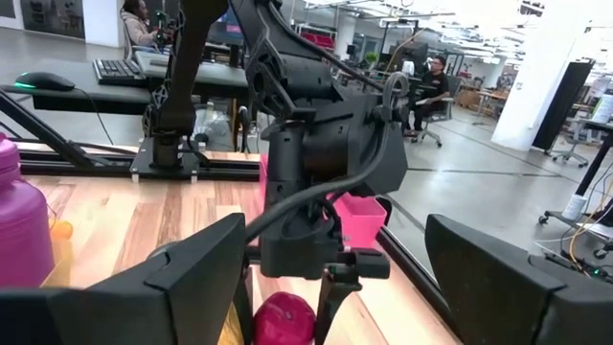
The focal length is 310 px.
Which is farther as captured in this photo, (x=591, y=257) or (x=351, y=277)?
(x=591, y=257)

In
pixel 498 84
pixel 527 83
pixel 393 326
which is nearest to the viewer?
pixel 393 326

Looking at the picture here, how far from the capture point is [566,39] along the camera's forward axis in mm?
4406

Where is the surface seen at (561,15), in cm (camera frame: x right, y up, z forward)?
(365.1, 225.3, 440.3)

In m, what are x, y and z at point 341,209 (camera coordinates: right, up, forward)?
(0.071, -0.073, 0.632)

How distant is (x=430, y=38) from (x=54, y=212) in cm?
580.6

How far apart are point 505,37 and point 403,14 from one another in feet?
5.61

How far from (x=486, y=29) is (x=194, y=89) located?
555.9 centimetres

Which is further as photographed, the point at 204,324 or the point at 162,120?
the point at 162,120

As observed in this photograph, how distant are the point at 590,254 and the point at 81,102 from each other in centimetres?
336.6

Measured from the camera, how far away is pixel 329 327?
0.940 ft

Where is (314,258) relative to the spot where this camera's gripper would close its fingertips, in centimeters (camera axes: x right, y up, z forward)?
(-0.5, -4.3, 11.7)

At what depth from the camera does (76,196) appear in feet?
1.68

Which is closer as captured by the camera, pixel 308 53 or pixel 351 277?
pixel 351 277

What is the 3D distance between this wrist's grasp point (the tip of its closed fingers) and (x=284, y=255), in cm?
12.4

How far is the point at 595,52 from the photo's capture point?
452.6 cm

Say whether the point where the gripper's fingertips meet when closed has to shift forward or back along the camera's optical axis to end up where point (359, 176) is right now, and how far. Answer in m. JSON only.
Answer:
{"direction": "forward", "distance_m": 0.102}

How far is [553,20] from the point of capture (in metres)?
4.48

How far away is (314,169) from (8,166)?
0.778 feet

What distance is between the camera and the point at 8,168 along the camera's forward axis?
0.779 ft

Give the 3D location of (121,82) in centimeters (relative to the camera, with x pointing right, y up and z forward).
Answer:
(-60.5, 29.5, 100.5)

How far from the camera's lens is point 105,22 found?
4.79 meters

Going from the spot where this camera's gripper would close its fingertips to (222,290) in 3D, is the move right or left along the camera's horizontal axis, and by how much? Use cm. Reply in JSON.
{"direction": "left", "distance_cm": 3.4}

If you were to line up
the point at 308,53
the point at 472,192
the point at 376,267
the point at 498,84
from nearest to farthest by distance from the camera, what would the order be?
the point at 376,267
the point at 308,53
the point at 472,192
the point at 498,84

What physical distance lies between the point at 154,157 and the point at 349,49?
16.828 ft

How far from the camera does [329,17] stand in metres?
5.13

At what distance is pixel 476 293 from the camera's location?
79mm
